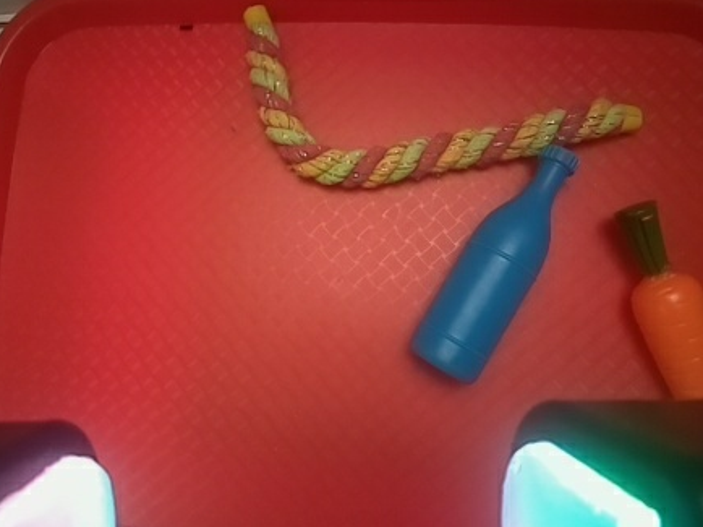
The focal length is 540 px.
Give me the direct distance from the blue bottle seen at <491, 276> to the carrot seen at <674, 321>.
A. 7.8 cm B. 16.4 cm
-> A
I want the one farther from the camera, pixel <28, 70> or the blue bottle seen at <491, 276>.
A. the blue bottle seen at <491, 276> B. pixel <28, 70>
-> B
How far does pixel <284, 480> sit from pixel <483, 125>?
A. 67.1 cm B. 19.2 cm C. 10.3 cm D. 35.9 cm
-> B
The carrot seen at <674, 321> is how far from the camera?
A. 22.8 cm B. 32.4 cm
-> A
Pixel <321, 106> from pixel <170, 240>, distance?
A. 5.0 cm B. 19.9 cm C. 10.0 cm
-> C
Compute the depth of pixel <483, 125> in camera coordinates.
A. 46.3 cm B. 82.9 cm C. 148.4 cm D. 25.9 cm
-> D
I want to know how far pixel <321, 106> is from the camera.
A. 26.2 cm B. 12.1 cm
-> A
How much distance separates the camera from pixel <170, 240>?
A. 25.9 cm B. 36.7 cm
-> A
